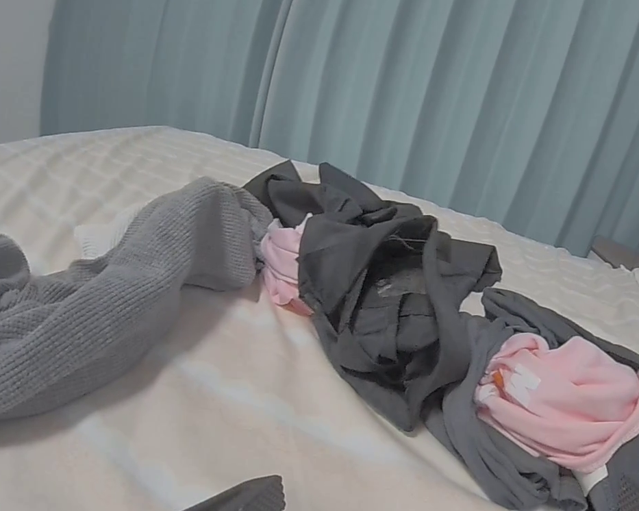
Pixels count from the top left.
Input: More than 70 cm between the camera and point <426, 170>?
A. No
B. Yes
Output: B. Yes
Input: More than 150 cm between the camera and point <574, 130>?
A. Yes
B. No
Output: B. No
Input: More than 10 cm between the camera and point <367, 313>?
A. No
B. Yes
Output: B. Yes
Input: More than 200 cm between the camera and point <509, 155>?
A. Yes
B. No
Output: B. No
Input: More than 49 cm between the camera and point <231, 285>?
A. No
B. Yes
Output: A. No
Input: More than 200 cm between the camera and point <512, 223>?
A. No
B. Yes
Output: A. No
